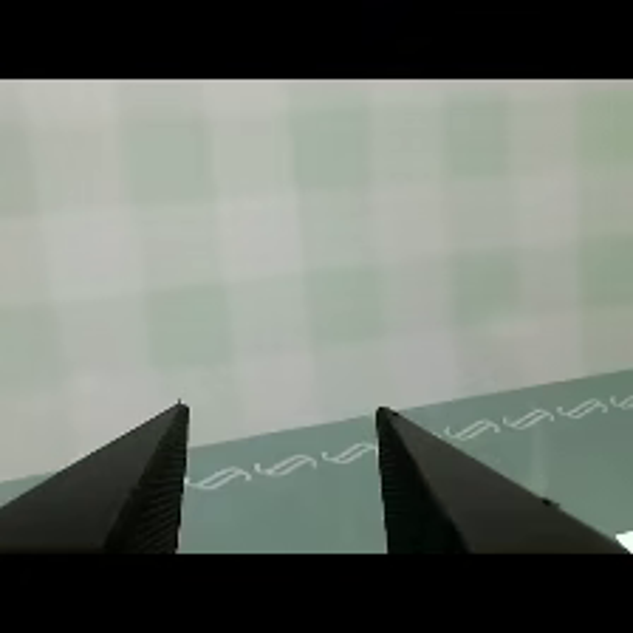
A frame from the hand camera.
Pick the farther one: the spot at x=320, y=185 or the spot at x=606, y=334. spot at x=606, y=334
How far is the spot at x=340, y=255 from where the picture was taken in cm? 33.1
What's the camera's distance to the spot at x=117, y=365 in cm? 30.8
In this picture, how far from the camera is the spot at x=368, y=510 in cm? 35.1
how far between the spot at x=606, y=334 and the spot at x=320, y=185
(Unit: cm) 18.4
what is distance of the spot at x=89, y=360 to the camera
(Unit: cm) 30.4
